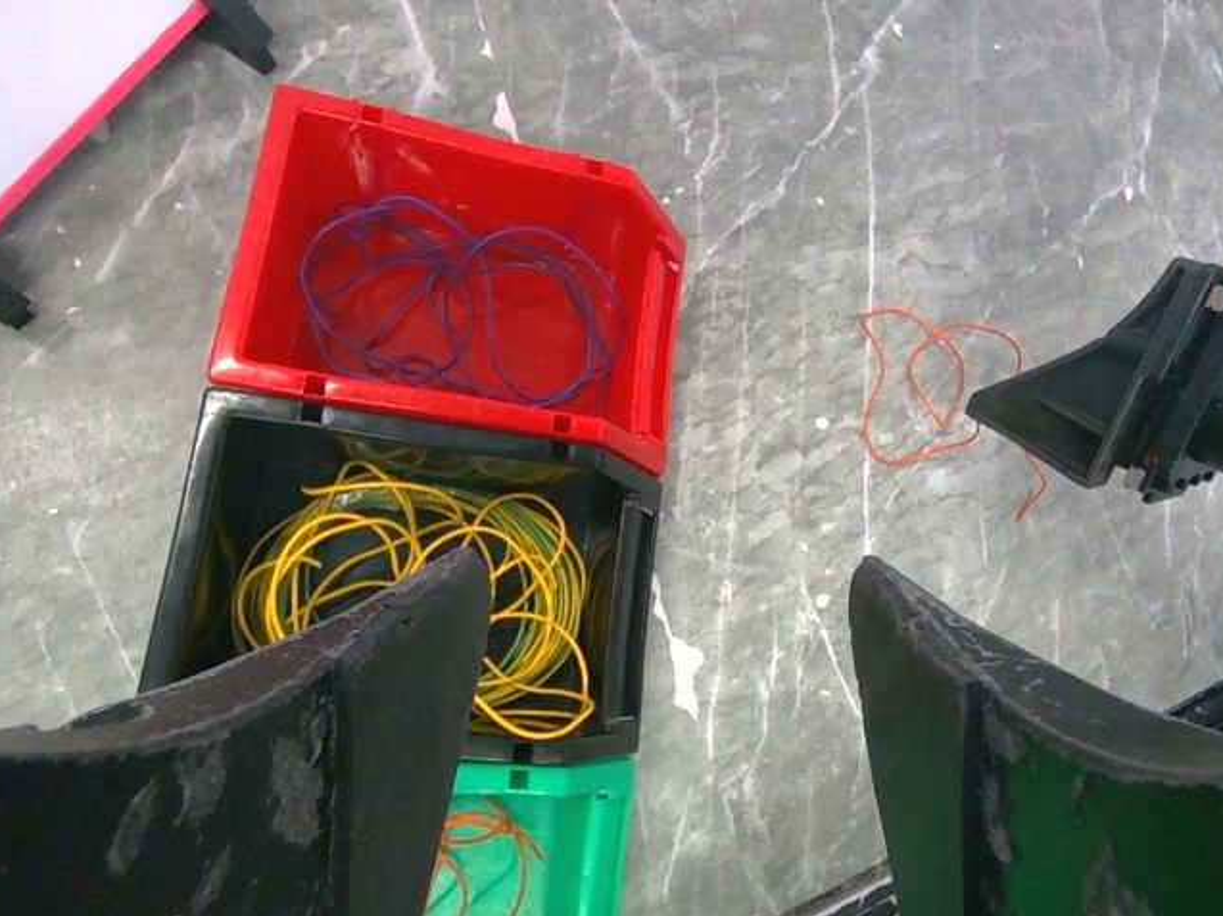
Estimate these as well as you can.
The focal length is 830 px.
Q1. Right or left? Which way must the black square plastic bin at [275, 446] be moved for it to appear horizontally centred in the photo?
1. left 2. right
A1. 2

Q2. Tell me the move, in the camera's own directions (left/right, up/down, forward/back), that brings the red square plastic bin at [348, 154] to where the black square plastic bin at [275, 446] is.
1. 1.8 cm left, 11.7 cm down, 2.1 cm back 2. 1.8 cm left, 11.7 cm up, 2.1 cm back
A2. 1

Q3. where is the black square plastic bin at [275, 446] relative to the green square plastic bin at [569, 830] in camera left/right, up/down, forward/back terms?
1. 10.3 cm left, 16.1 cm up, 4.2 cm back 2. 10.3 cm left, 16.1 cm down, 4.2 cm back 3. 10.3 cm right, 16.1 cm down, 4.2 cm back 4. 10.3 cm right, 16.1 cm up, 4.2 cm back
A3. 1

